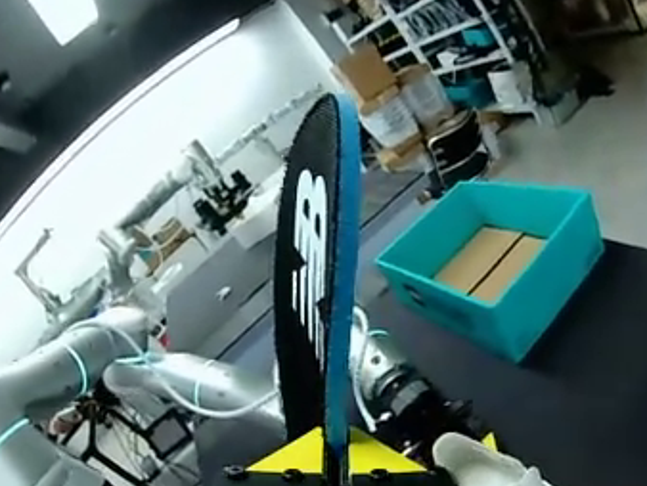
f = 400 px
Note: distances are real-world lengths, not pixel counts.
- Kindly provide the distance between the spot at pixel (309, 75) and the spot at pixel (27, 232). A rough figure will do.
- Approx. 157 in
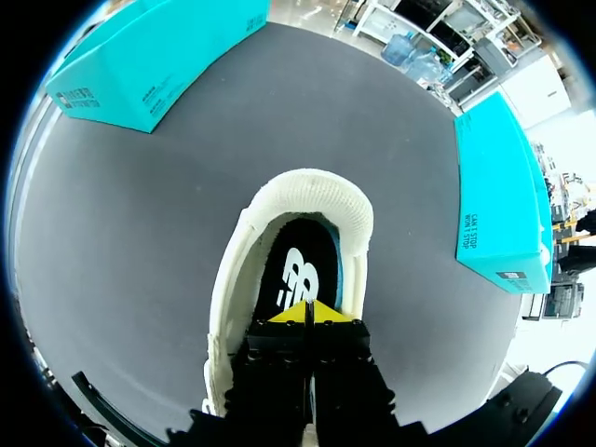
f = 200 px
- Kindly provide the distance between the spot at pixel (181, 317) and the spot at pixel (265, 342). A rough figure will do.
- Approx. 5 in
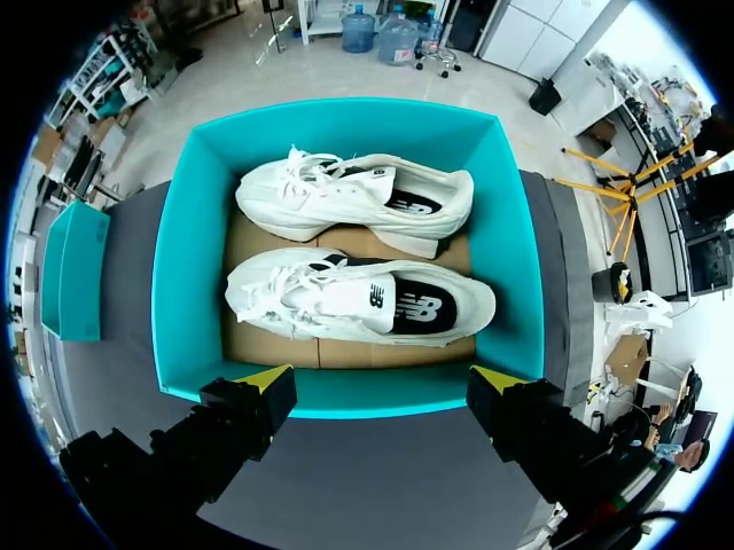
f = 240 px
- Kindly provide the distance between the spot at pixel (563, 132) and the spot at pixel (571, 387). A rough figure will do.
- Approx. 92 in
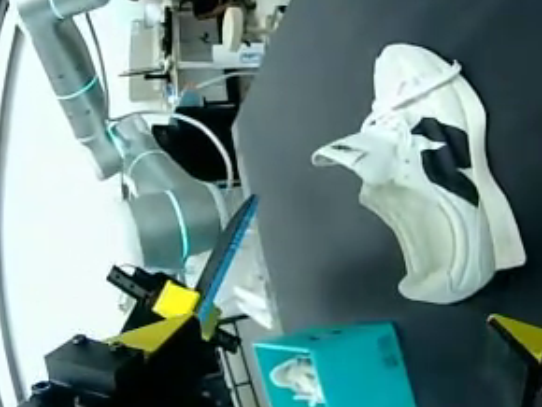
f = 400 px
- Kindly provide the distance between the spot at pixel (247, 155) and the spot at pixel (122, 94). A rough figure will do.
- Approx. 113 in
